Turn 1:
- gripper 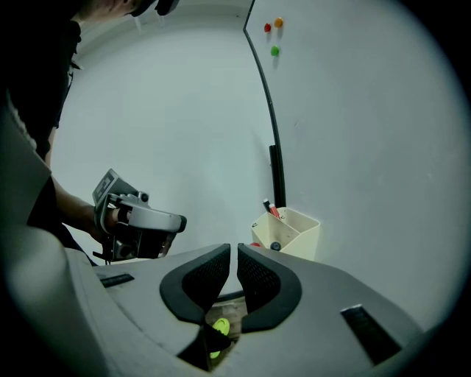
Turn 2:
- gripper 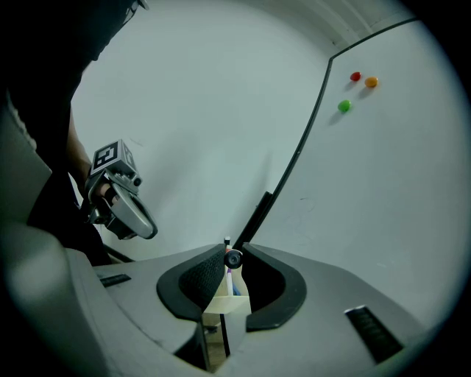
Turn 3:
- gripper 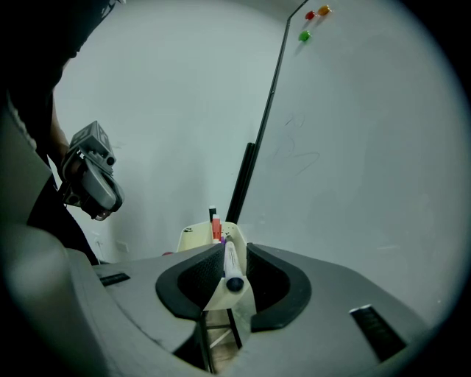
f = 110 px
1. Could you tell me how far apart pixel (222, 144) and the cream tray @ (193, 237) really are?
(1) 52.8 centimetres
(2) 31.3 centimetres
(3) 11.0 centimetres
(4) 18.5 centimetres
(1)
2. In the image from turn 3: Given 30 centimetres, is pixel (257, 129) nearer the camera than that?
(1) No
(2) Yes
(1)
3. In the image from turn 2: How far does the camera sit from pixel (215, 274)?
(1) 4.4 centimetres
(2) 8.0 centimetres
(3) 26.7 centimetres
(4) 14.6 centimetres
(2)
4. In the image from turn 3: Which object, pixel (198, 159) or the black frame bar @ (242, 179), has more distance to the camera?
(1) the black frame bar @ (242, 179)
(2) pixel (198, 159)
(2)
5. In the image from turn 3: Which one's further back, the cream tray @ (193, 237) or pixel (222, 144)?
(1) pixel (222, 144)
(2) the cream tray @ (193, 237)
(1)
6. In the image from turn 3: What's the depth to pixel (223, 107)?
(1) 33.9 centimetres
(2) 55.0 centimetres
(2)
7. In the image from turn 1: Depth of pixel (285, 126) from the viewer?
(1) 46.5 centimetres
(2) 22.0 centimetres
(2)
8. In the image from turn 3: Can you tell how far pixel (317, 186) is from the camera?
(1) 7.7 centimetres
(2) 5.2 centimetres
(1)
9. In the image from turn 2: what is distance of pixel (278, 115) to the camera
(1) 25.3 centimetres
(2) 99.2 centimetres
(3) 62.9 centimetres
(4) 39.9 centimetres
(3)
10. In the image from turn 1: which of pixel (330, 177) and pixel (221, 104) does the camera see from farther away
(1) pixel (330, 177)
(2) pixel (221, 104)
(2)
